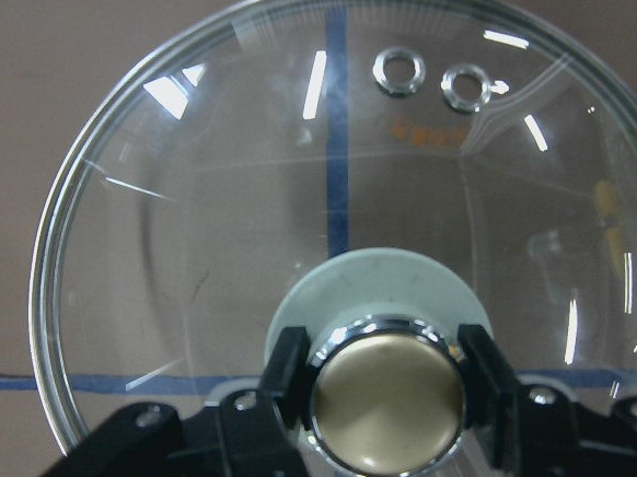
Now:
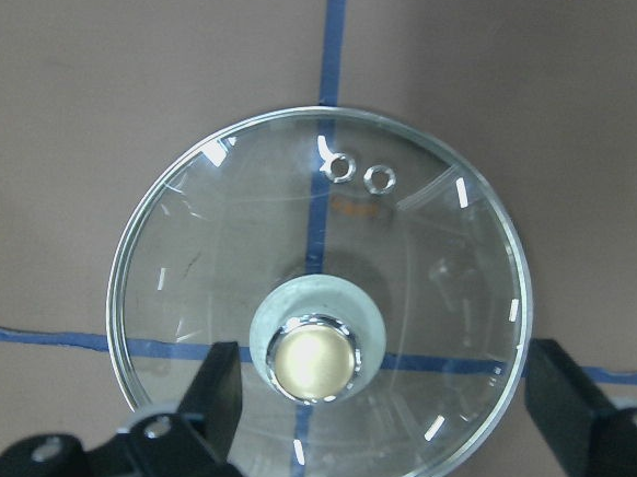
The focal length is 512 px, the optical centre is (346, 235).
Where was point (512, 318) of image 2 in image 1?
[628, 309]
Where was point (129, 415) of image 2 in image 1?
hidden
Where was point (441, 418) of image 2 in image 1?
hidden
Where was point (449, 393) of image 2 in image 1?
hidden
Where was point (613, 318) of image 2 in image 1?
out of view
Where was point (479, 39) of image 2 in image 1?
out of view
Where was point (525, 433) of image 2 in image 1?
out of view
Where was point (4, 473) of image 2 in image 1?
on the gripper
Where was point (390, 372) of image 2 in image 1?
hidden
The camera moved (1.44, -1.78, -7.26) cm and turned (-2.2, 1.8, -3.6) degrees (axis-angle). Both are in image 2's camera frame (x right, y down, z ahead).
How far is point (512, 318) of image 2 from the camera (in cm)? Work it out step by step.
In image 1: (628, 309)
Lens distortion: small
Without the rotation = (628, 309) rotated by (2.2, -1.8, 3.6) degrees = (602, 305)
Parallax in x = 602 - 512 = 90 px
Pixels from centre = 602 - 346 = 256 px
Depth = (focal length * move right - pixels from centre * move ahead) / parallax = (512 * 1.44 - 256 * (-7.26)) / 90 = (737.28 - (-1858.56)) / 90 = 2595.84 / 90 = 28.8 cm
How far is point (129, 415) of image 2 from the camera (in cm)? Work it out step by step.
In image 1: hidden, so can't triangulate
Depth: about 29.9 cm
